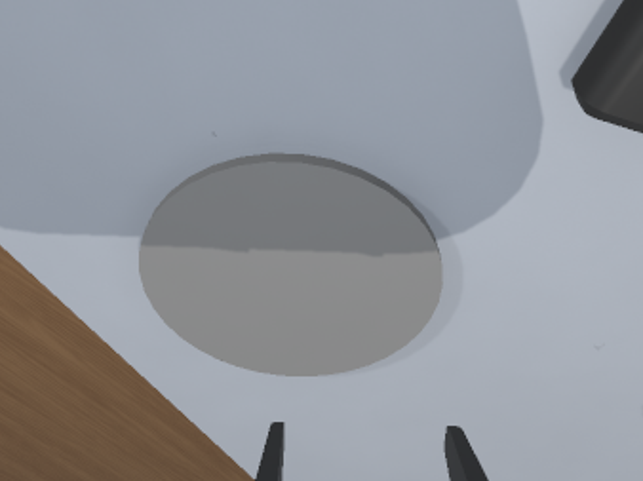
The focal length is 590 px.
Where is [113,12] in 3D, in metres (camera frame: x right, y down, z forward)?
(-0.046, -0.051, 0.130)

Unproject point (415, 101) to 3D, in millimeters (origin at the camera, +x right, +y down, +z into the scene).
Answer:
(22, -33, 142)

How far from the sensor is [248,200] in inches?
6.24

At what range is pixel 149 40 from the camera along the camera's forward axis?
0.134m

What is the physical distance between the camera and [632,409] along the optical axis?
0.223 meters

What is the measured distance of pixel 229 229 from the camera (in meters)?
0.165

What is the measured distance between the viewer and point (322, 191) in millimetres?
156

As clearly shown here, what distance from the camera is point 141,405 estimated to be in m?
1.406

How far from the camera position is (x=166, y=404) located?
1396 mm

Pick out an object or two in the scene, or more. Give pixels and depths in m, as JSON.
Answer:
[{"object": "coaster", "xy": [292, 265], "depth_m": 0.174}]

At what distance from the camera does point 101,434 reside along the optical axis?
59.20 inches
